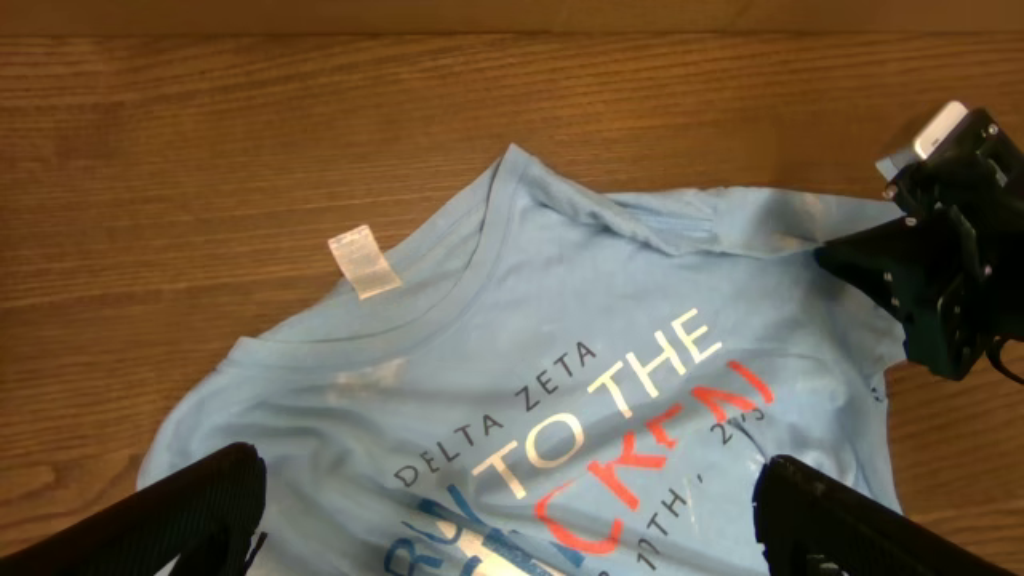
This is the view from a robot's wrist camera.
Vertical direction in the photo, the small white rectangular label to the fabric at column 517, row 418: down.
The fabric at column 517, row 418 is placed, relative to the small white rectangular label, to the right in this shot.
